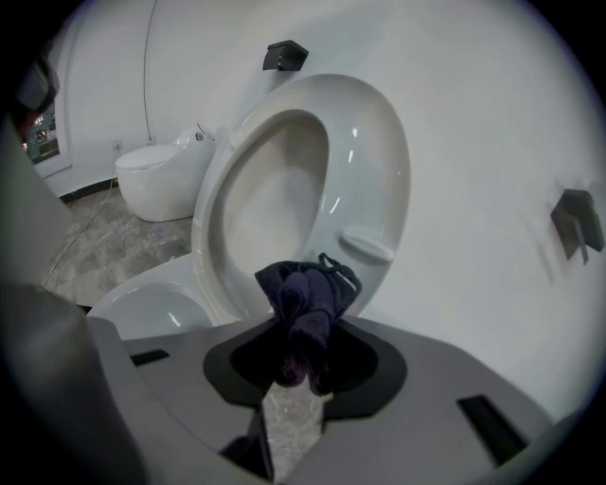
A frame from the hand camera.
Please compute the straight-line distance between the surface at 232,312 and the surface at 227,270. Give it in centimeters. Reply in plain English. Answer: The 3D distance between the surface at 232,312 and the surface at 227,270 comes to 9.6 centimeters.
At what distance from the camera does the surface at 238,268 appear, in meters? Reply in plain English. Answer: The distance between the lens and the surface at 238,268 is 0.285 meters.
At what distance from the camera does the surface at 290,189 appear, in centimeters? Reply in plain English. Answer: From the viewpoint of this photo, the surface at 290,189 is 18.9 centimeters away.
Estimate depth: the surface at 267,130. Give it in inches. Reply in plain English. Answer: The depth of the surface at 267,130 is 7.0 inches.
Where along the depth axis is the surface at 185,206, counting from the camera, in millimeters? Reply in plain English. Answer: The estimated depth of the surface at 185,206 from the camera is 798 millimeters.
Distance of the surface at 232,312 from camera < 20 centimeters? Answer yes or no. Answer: no
